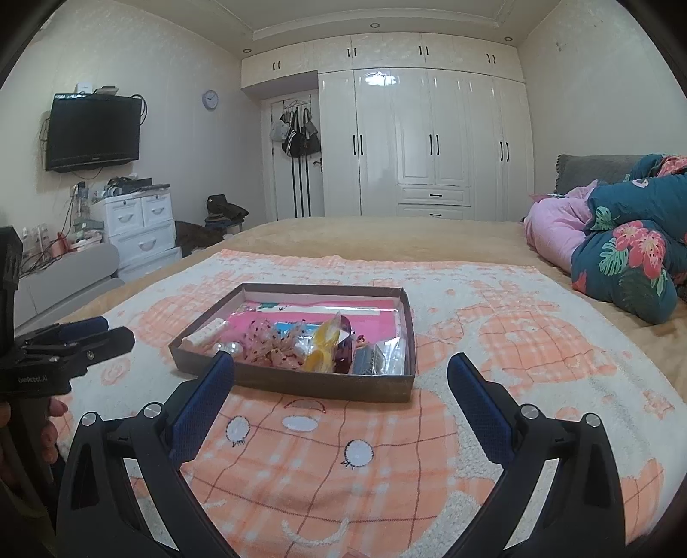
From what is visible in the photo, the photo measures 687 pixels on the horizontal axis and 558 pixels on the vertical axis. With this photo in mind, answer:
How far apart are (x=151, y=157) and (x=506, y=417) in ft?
7.753

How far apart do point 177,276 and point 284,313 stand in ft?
1.392

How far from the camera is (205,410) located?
0.076m

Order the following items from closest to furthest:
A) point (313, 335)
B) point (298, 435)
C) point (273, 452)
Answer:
1. point (273, 452)
2. point (298, 435)
3. point (313, 335)

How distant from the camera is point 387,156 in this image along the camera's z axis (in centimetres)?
250.4

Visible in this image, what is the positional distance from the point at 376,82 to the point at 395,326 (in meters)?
2.878

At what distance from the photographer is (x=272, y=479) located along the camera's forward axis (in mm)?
162

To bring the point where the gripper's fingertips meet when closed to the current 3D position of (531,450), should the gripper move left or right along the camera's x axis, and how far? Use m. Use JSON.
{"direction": "right", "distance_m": 0.049}

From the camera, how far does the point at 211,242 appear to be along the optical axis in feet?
5.663

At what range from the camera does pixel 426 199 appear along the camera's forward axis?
256.8 centimetres

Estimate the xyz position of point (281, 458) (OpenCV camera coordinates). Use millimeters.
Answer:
(-50, 150, 184)

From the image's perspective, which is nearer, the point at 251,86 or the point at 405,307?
the point at 405,307

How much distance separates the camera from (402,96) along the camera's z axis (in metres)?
2.223

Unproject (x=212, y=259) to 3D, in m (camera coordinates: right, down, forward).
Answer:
(-0.428, -0.077, 0.806)

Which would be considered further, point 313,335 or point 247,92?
point 247,92

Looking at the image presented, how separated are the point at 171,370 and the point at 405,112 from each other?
2.904 metres

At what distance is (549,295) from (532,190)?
2.646m

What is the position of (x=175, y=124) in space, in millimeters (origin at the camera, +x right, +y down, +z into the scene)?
(-1458, -1394, 1676)

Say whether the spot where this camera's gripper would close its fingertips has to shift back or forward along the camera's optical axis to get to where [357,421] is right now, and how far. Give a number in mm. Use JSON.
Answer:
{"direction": "forward", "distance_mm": 100}

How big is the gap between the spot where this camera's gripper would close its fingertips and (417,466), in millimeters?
134

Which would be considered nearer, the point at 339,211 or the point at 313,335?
the point at 313,335

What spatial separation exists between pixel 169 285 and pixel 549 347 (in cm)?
81.5

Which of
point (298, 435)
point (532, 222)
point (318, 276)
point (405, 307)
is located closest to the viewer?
point (298, 435)

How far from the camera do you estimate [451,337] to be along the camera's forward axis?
0.348m

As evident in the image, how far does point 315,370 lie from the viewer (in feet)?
0.883

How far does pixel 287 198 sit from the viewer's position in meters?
3.432

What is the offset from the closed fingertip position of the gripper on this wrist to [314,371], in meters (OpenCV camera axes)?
(-0.029, 0.058, 0.139)
